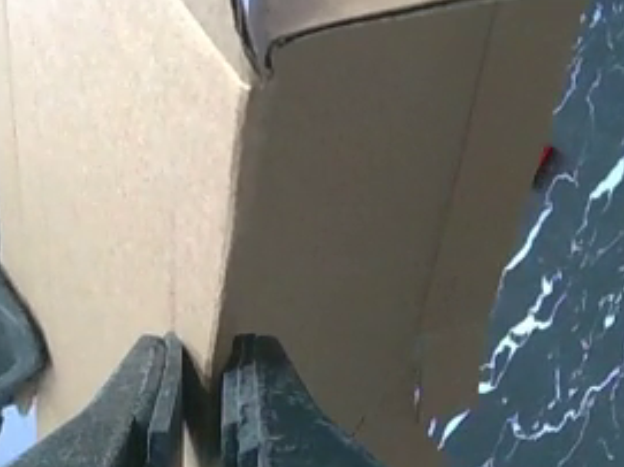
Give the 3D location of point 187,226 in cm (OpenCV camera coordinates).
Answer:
(-1.8, -0.1, 12.8)

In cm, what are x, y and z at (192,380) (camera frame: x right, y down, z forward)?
(-1.8, 2.2, 13.6)

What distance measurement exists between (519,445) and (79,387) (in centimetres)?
33.1

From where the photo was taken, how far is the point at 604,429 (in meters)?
0.46

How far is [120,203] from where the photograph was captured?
0.16 meters

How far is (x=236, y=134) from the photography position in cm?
10.8

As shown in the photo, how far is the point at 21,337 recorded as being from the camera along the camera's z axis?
0.27 metres

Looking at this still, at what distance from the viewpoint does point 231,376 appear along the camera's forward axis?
124 millimetres

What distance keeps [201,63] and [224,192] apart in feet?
0.05

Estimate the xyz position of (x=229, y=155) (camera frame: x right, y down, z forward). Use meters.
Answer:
(-0.010, -0.010, 0.110)

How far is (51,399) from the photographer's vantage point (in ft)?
0.91

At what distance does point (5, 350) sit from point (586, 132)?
382 millimetres

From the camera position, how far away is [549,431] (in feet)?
1.60

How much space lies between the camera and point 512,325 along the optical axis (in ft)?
1.79

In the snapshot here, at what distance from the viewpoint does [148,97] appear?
131mm
